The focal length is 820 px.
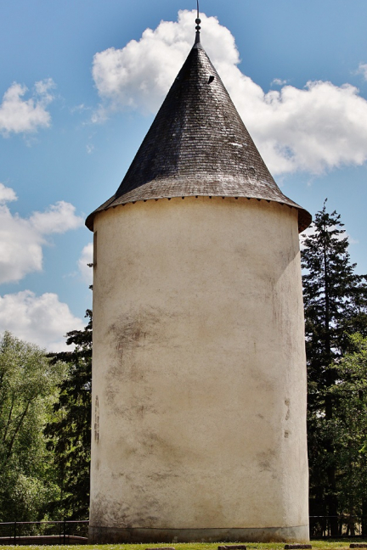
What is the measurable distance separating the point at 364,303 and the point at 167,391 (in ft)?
77.9

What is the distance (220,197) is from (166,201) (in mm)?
1571

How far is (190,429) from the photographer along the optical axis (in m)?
22.2

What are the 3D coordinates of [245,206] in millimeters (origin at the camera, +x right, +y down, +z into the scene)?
(1826, -1999, 23943)

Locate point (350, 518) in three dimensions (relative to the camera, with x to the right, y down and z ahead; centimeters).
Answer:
(747, 1088, 3662)

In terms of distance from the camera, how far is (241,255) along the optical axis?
23538 mm

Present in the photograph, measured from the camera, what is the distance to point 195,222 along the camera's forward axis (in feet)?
77.2

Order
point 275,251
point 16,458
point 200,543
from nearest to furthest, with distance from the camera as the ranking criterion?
point 200,543
point 275,251
point 16,458

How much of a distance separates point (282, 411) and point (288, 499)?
2.43 metres

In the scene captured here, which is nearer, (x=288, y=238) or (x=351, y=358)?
(x=288, y=238)

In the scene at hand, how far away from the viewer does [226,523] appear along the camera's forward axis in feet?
71.5

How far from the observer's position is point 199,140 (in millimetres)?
25121

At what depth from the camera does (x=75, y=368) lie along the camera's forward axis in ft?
135

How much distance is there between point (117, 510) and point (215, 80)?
549 inches

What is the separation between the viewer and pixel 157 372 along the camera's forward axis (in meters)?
22.7

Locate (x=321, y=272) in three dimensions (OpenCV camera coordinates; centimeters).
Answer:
(738, -16, 4377)

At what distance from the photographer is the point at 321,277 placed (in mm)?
43587

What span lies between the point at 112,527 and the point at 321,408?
20729 mm

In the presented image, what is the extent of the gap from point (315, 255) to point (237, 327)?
872 inches

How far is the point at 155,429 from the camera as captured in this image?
22.4 m

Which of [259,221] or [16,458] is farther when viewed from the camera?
[16,458]

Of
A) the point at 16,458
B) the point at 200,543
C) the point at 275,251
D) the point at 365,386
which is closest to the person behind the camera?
the point at 200,543
